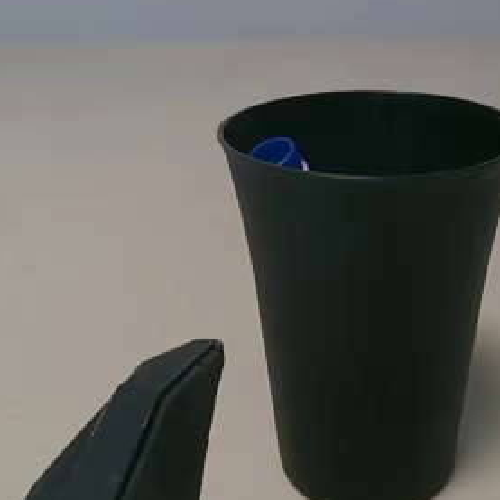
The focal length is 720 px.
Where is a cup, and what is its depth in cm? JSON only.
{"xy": [374, 300], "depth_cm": 18.7}
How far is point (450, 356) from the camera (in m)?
0.22
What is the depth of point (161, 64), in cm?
87.1
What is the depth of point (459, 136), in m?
0.22
